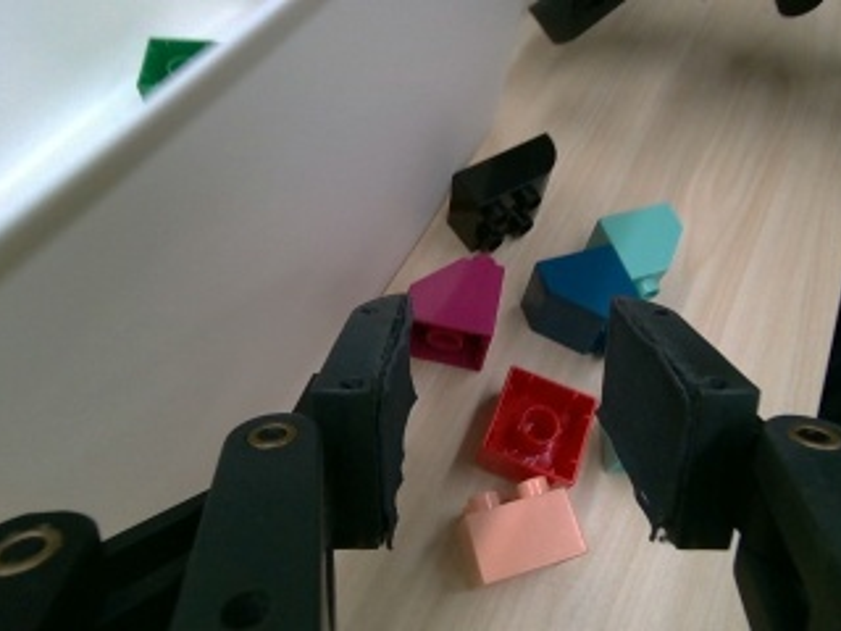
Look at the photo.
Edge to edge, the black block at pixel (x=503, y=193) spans 4.6 cm.
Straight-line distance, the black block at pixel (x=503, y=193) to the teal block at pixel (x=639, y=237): 5.5 cm.
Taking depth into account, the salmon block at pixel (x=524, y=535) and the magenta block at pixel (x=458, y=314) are 7.3 cm apart.
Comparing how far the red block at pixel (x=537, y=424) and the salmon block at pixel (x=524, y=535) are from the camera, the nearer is the salmon block.
